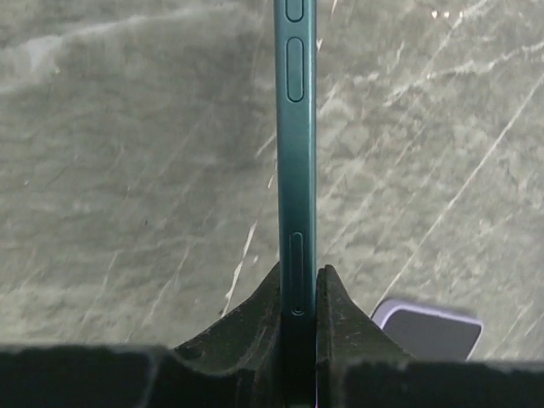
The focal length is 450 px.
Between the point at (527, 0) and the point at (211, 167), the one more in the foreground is the point at (211, 167).
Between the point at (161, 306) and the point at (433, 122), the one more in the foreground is the point at (161, 306).
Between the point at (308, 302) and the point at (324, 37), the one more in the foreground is the point at (308, 302).
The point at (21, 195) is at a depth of 18.7 centimeters.
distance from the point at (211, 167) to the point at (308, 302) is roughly 13.1 centimeters
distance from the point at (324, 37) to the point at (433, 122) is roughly 10.4 centimeters
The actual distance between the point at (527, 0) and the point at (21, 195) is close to 32.5 centimeters.
